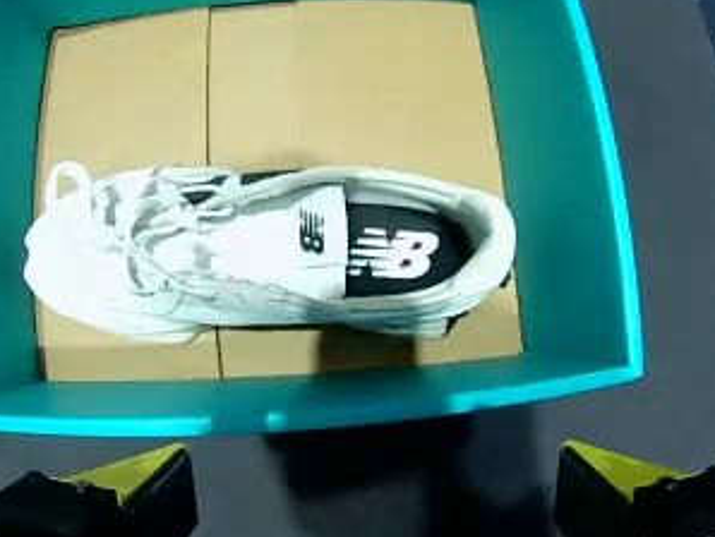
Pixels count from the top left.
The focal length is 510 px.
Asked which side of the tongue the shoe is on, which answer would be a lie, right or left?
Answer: Right.
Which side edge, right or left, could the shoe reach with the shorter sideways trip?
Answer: Left.
